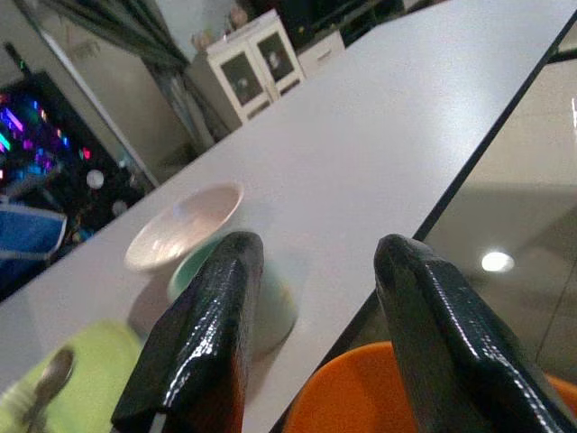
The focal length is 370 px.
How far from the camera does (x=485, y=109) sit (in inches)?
17.60

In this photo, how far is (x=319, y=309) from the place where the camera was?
0.308 metres

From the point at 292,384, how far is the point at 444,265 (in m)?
0.218

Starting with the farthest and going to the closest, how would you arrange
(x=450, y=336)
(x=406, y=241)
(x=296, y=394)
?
(x=296, y=394) > (x=406, y=241) > (x=450, y=336)

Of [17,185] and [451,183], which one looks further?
[17,185]

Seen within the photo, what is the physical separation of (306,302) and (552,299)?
0.909 m

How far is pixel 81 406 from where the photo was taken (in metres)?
0.325

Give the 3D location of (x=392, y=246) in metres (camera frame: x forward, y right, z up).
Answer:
(0.092, 0.026, -0.008)

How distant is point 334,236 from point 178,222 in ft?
0.715

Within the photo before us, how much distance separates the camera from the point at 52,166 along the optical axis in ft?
3.666

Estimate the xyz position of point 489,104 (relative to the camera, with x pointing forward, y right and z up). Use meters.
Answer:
(0.451, 0.247, 0.137)

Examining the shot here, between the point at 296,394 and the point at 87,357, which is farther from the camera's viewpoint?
the point at 87,357

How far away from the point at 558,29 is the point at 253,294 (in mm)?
668

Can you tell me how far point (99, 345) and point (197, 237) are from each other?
0.160m

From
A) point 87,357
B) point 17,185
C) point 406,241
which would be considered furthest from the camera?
point 17,185

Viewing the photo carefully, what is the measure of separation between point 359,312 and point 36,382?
344mm

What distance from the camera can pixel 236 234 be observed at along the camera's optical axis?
0.094 metres

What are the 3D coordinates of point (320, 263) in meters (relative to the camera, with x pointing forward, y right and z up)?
(0.355, 0.029, -0.047)

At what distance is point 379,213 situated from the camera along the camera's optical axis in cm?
37.8

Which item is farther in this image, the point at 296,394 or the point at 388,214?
the point at 388,214

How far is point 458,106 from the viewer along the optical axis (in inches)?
19.01

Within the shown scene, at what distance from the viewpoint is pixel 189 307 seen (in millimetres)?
65

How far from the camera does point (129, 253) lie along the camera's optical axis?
423mm
